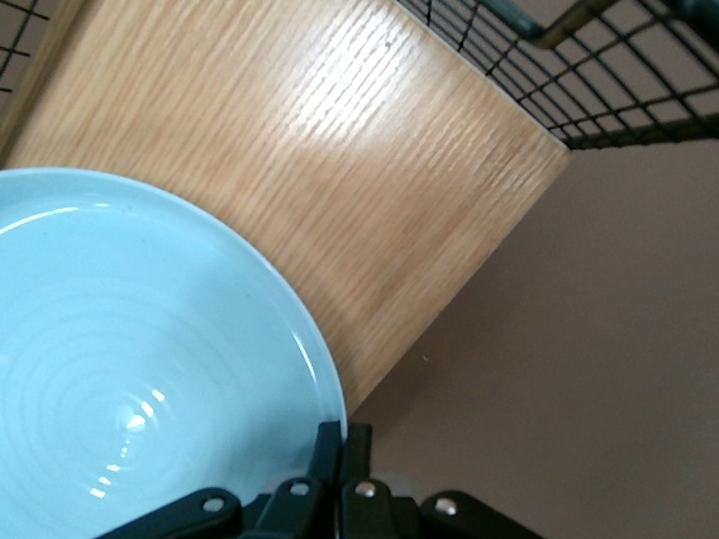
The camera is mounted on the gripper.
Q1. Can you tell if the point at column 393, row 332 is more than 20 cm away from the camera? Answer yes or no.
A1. No

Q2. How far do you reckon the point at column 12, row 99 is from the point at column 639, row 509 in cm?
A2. About 43.2 cm apart.

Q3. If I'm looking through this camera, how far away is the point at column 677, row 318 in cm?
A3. 31.2 cm or so.

